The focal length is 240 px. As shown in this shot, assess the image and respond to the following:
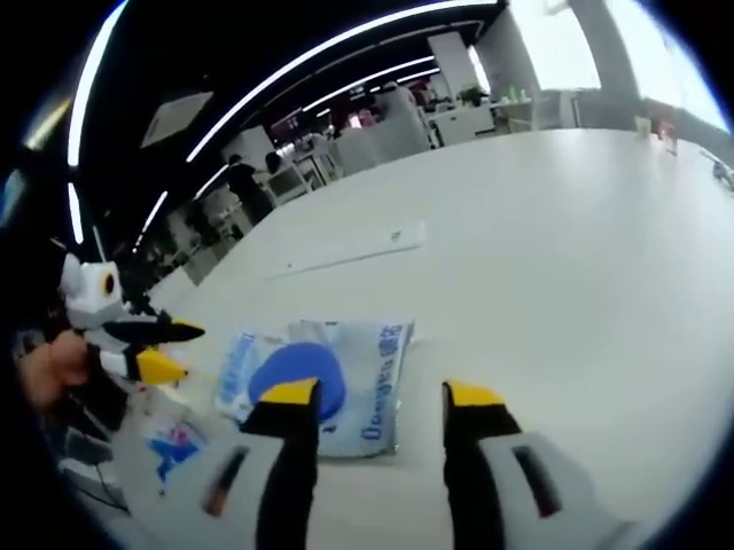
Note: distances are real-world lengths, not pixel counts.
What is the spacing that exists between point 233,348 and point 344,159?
44.74 inches

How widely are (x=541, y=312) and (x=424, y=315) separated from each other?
0.334 feet

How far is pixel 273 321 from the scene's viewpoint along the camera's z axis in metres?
0.298

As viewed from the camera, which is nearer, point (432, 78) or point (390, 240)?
point (390, 240)

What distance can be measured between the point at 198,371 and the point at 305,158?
352.1 centimetres

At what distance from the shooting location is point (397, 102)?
6.296 ft

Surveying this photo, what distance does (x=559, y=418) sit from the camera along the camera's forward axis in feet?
0.311

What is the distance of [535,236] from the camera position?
222 millimetres

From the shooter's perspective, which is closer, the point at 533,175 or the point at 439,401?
the point at 439,401

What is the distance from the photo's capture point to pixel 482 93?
6.888ft

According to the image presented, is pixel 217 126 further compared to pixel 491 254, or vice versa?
pixel 217 126

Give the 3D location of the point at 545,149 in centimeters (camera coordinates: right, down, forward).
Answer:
(40.8, -31.3, 41.6)

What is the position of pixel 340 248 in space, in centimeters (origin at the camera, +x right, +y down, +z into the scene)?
(-6.0, -4.9, 38.3)

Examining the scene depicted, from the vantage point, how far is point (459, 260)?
24.5 centimetres

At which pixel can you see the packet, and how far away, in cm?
(343,384), 16.7 cm

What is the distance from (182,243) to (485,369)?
6329 millimetres

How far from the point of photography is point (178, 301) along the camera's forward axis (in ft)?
4.820

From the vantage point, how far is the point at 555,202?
25.1 centimetres
